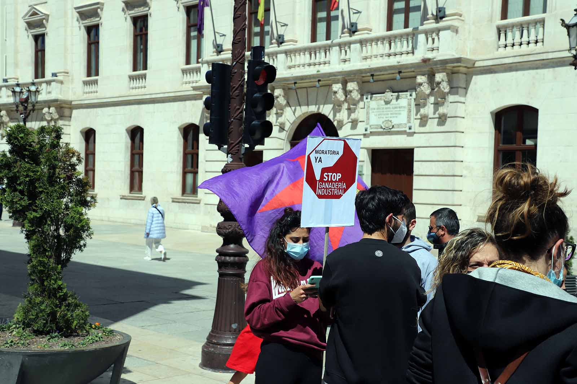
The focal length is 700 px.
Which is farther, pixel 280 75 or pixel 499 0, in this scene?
pixel 280 75

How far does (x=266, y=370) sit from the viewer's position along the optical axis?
423cm

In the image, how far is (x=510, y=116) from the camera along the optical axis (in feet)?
59.6

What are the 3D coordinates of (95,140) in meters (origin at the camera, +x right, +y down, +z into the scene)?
(-8.57, -2.31, 30.92)

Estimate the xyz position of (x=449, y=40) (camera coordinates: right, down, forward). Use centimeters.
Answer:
(420, -395, 1819)

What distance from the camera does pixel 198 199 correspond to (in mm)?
26000

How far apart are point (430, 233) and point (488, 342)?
13.7ft

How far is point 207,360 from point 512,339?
559cm

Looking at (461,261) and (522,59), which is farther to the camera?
(522,59)

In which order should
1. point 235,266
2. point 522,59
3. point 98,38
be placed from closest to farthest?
point 235,266
point 522,59
point 98,38

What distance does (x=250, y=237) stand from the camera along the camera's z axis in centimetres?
504

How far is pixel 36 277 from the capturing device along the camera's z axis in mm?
5754

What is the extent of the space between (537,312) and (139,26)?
28630 millimetres

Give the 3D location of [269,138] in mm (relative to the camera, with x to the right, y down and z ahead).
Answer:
(-634, -1786, 23281)

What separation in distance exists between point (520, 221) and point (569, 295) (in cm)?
27

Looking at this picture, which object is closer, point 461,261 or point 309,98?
point 461,261

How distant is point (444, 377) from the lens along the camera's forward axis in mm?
2160

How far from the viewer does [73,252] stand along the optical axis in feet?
19.7

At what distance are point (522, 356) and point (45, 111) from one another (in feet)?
106

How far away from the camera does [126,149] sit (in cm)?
2922

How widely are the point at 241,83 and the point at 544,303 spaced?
609 cm

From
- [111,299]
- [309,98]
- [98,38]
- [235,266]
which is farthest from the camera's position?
[98,38]

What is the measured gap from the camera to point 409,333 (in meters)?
3.59
